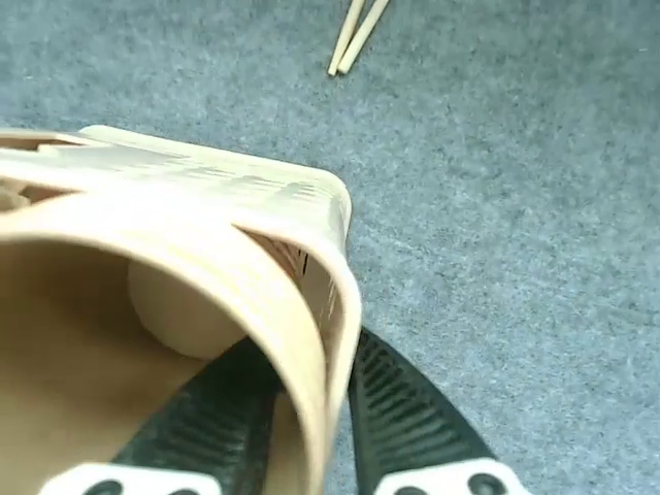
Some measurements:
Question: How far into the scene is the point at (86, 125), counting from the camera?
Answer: 20.7 cm

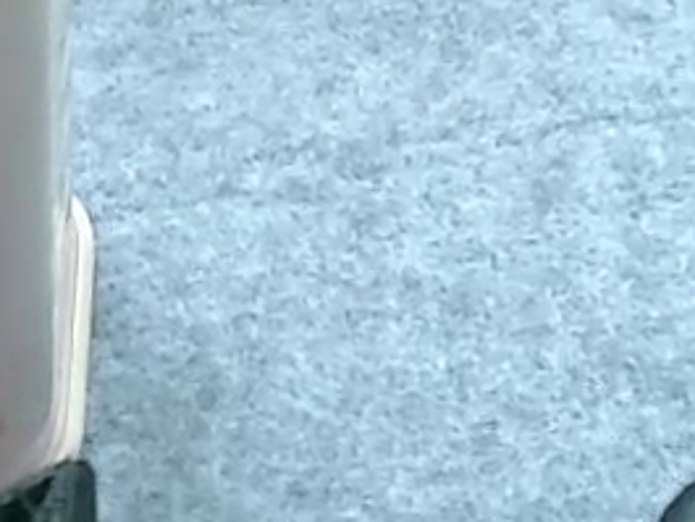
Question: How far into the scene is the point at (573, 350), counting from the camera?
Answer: 21.9 cm

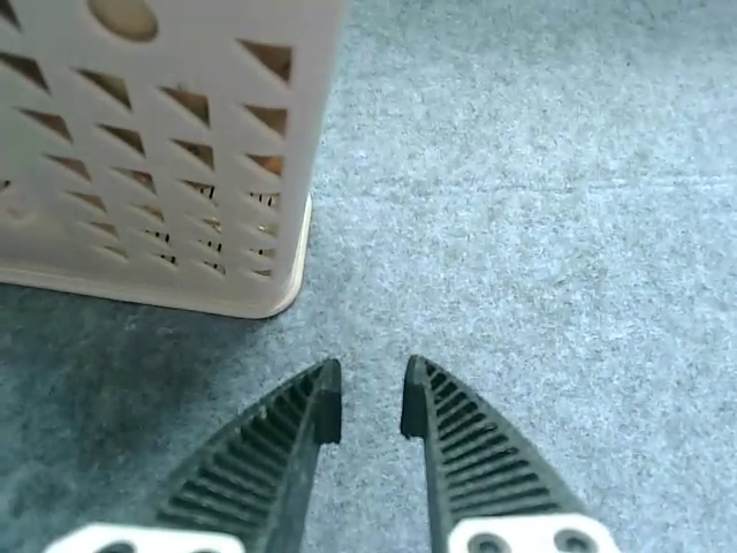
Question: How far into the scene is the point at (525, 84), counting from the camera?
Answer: 30.4 cm

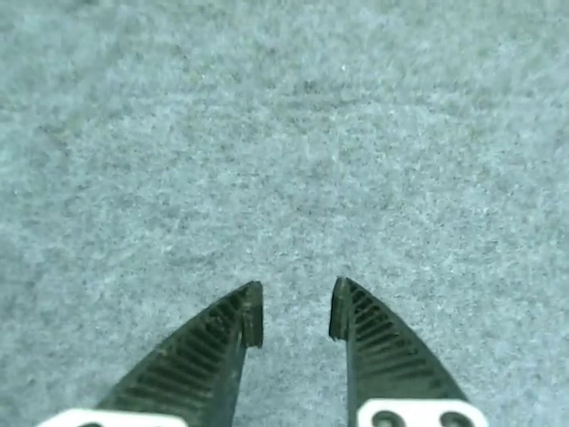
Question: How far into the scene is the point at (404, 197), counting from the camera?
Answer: 17.3 cm

